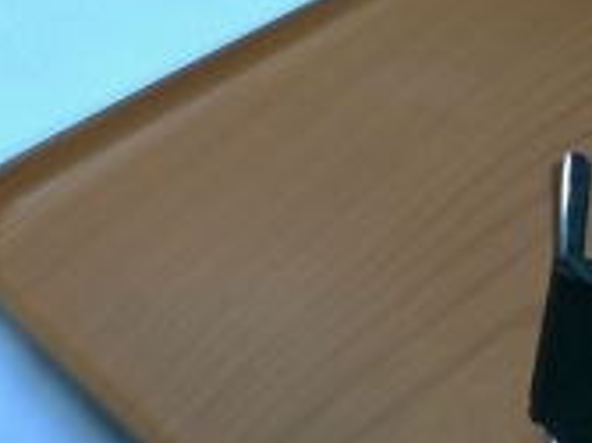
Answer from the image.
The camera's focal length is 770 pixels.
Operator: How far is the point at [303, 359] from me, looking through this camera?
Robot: 20.5 cm
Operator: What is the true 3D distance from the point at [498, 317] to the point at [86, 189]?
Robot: 12.8 cm
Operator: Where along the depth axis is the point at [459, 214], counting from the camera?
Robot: 25.7 cm
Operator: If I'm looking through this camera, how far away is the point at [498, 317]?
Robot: 22.8 cm
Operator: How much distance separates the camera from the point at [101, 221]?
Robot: 22.8 cm
